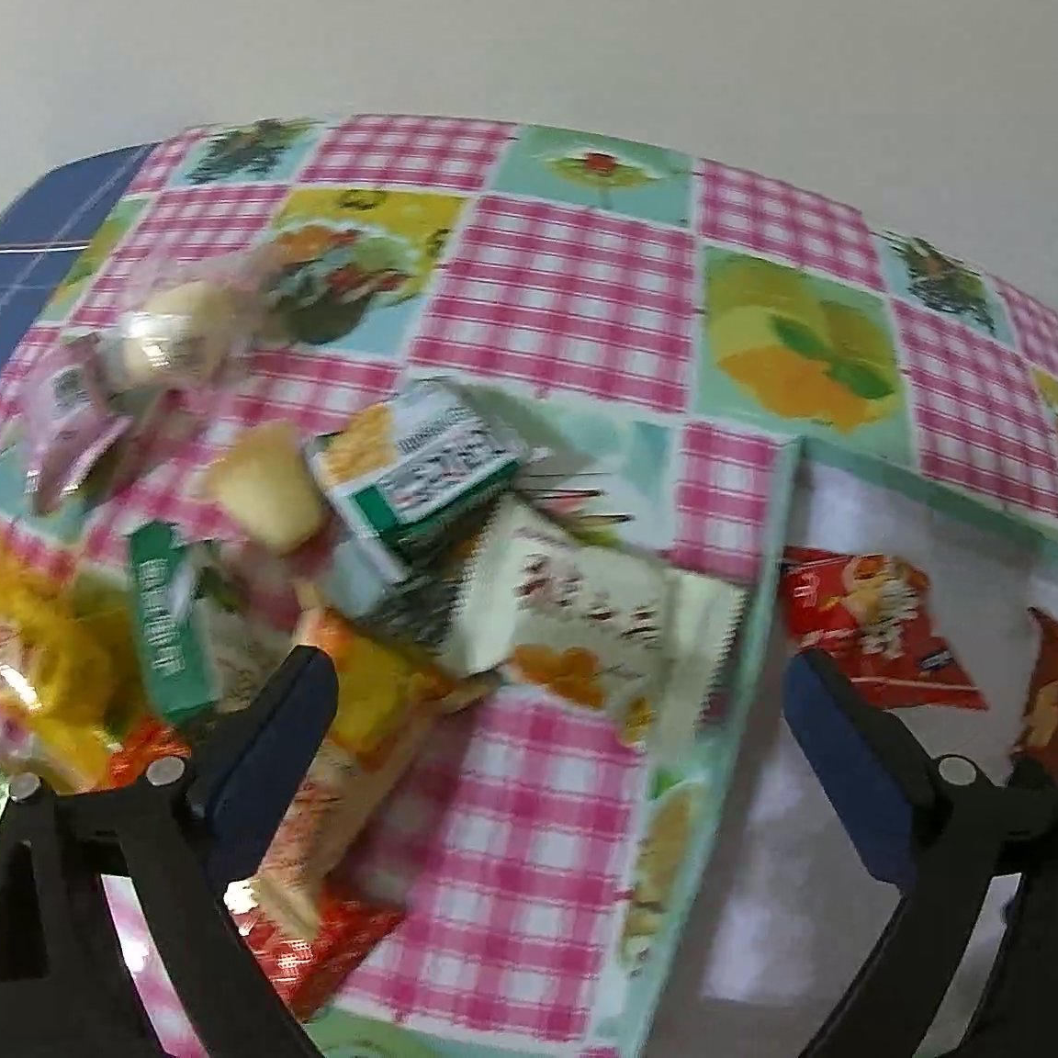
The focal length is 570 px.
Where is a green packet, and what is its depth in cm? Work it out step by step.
Position in the image: (413, 467)
Edges: (343, 522), (486, 420)
Size in pixels = sqrt((486 - 343)**2 + (522 - 420)**2) = 176 px
Real size ~ 6.1 cm
Depth = focal length * real size / size in pixels = 570 * 6.1 / 176 = 19.8 cm
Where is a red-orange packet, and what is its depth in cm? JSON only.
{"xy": [858, 608], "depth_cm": 15.6}
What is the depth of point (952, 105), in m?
0.235
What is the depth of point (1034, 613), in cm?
19.6
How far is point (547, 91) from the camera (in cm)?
30.0
